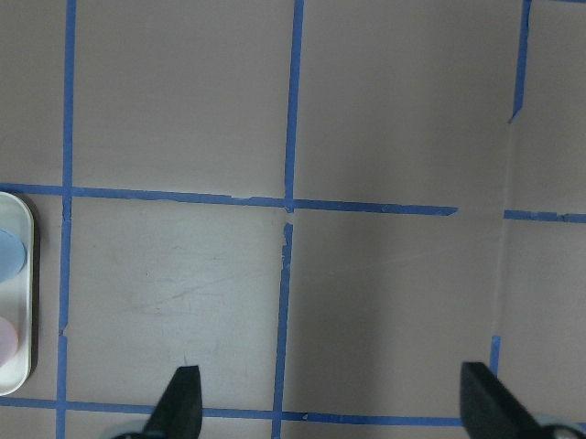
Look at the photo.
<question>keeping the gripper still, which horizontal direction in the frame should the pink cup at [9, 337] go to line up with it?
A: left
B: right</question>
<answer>B</answer>
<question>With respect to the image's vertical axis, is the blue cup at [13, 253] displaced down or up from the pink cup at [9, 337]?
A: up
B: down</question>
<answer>A</answer>
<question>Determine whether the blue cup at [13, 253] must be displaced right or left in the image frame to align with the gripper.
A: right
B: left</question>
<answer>A</answer>
